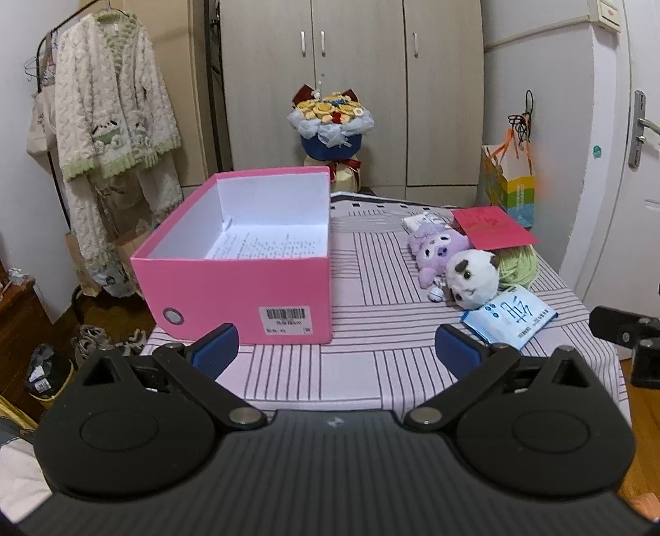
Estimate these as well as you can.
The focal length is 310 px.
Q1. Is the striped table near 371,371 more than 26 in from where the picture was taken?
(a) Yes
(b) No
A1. b

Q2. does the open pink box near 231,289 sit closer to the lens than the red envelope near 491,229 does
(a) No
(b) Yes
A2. b

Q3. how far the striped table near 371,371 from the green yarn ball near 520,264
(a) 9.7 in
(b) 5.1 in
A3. a

